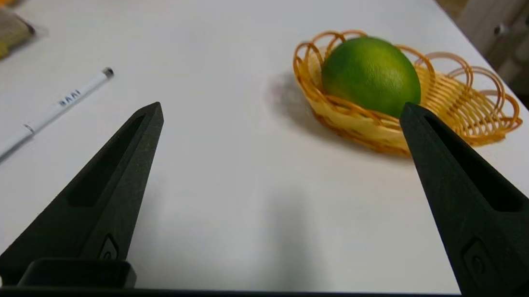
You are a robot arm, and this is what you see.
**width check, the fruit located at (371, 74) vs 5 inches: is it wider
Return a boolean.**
false

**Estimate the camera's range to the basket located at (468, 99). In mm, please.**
248 millimetres

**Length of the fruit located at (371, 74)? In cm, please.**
8 centimetres

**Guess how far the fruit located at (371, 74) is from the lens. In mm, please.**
233 millimetres

